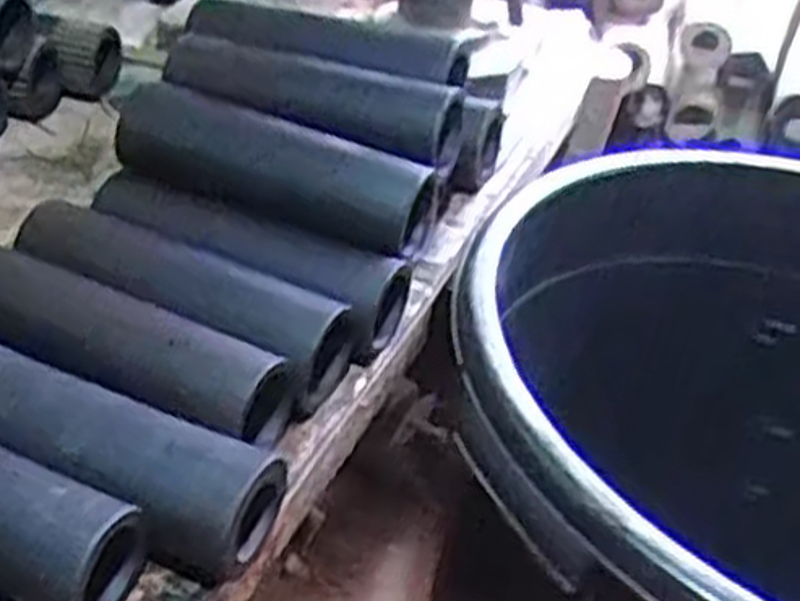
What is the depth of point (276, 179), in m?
0.598
